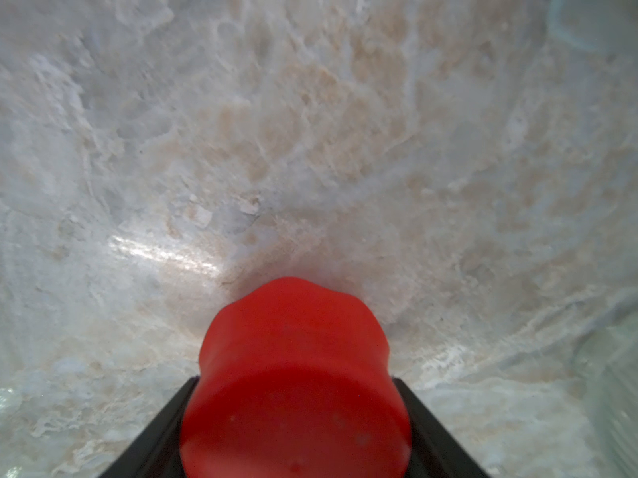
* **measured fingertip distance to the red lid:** 1.4 in
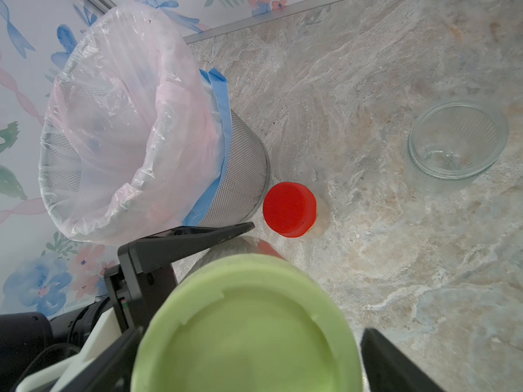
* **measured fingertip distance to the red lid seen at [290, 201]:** 9.2 in
